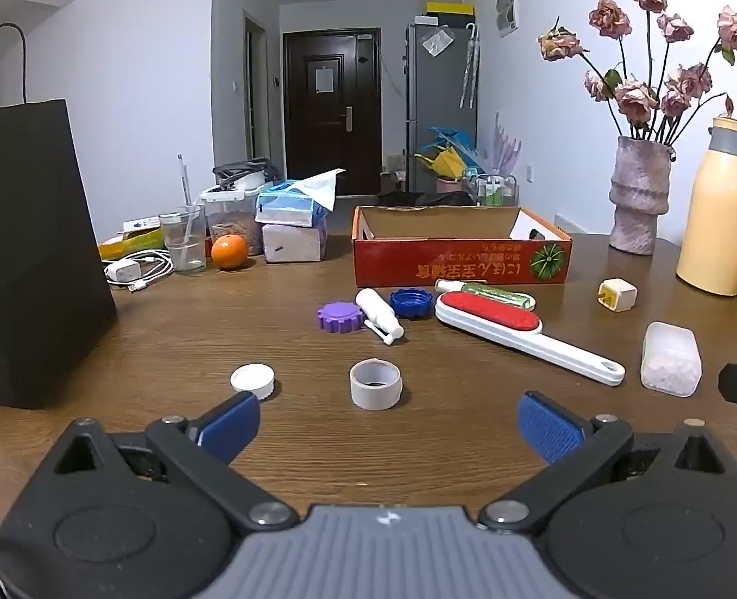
I need to know if pixel (239, 126) is closer than 8 meters to the camera. Return a boolean.
=> true
Tell me whether pixel (443, 404) is closer to the camera than pixel (600, 167). Return a boolean.
=> true
quick q: pixel (467, 39) under 1.9 meters from the cam? Return a boolean.
=> false
Report the depth value at pixel (272, 13).
=> 3.78 meters
Which is more close to camera, pixel (150, 416) or pixel (384, 280)?
=> pixel (150, 416)
What distance separates pixel (272, 13) from pixel (600, 167)?
=> 4.27 meters
